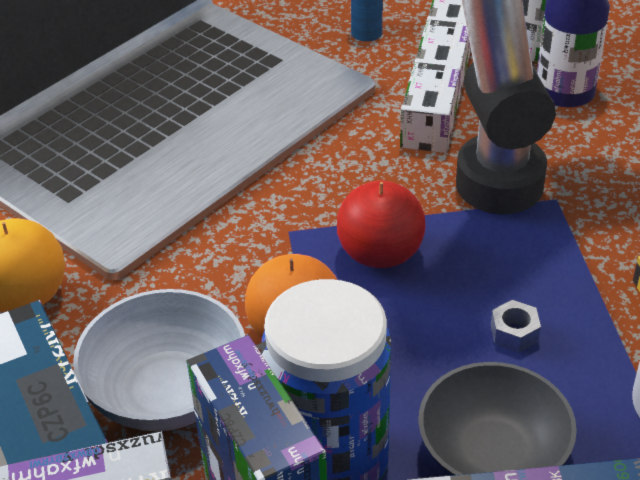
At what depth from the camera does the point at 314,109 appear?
102.9 cm

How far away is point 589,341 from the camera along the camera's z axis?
0.833 m

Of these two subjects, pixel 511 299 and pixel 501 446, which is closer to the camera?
pixel 501 446

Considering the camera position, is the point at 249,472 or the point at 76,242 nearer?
the point at 249,472

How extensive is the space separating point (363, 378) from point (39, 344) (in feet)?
0.700

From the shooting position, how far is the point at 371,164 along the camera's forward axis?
99.0 cm

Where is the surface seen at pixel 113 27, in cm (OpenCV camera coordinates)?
(-19.6, -20.2, 109.1)

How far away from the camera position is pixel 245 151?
0.988 metres

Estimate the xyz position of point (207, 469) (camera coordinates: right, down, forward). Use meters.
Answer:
(-0.065, 0.133, 0.666)

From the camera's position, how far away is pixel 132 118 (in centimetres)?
102.5

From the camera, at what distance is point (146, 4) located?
3.652 feet

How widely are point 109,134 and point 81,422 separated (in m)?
0.389

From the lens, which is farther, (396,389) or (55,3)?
(55,3)

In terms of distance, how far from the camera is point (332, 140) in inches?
39.97

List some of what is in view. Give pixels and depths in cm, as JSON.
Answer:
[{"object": "laptop", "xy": [149, 117], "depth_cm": 102.5}, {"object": "bowl", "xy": [496, 420], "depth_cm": 77.8}]

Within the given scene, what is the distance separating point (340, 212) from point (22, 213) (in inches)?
10.51

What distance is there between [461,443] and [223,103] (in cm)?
41.9

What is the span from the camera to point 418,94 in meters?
0.990
